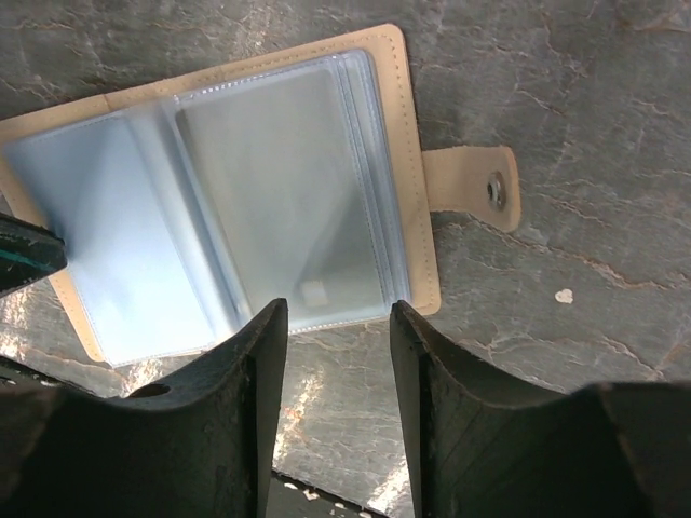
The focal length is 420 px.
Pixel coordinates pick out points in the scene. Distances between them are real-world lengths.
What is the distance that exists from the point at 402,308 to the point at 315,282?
41 millimetres

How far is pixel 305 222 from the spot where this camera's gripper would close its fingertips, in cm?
3.4

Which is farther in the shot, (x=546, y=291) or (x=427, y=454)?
(x=546, y=291)

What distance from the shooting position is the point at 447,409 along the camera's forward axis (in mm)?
67

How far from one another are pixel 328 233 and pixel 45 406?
0.12 metres

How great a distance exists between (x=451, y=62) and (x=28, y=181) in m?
0.16

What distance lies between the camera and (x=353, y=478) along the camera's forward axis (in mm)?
213

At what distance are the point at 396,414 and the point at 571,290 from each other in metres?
0.09

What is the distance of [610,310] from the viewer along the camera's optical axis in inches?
6.50

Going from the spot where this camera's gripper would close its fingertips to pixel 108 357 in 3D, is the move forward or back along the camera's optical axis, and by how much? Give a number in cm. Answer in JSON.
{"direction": "forward", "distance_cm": 3.0}

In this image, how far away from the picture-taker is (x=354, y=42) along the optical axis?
13.3cm

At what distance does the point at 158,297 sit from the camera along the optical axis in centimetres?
16.9

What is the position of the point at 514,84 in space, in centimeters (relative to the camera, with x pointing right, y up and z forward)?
(5.5, 5.7, 13.6)

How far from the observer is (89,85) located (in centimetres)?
14.7

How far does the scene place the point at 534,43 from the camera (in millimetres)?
131

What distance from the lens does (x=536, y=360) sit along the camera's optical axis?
0.580 feet

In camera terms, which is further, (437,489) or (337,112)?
(337,112)

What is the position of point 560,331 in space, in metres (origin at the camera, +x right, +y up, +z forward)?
(0.088, -0.029, 0.171)

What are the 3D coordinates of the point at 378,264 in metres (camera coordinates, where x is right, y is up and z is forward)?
(0.013, -0.002, 0.158)

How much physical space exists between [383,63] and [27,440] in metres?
0.13

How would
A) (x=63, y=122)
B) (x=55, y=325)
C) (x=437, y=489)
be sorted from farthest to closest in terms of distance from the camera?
1. (x=55, y=325)
2. (x=63, y=122)
3. (x=437, y=489)

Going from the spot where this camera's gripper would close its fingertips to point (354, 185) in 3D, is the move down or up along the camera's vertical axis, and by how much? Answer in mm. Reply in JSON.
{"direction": "up", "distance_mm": 44}

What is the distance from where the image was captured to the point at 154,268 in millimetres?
165

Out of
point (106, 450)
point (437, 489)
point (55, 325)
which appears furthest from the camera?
point (55, 325)

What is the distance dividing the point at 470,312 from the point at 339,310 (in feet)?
0.17

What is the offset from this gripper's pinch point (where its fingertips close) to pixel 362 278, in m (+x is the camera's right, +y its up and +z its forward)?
(0.009, 0.011, 0.011)

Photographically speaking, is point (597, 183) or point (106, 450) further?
point (597, 183)
